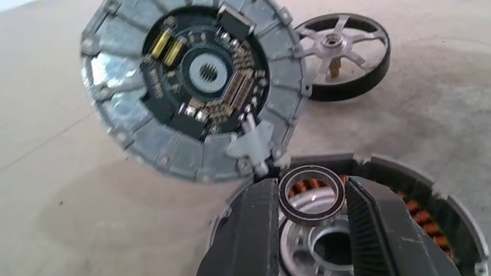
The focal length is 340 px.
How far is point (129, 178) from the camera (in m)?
0.188
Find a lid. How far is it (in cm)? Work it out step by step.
Pixel: (195, 80)
Endpoints: (102, 4), (291, 132)
Apparent span = √((291 − 102)² + (132 − 4)²) = 228 px
Physical span ≈ 8.5 cm
Distance = focal length × physical span / apparent span = 340 × 8.5 / 228 = 12.7 cm
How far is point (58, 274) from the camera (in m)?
0.144
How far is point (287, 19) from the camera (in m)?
0.148
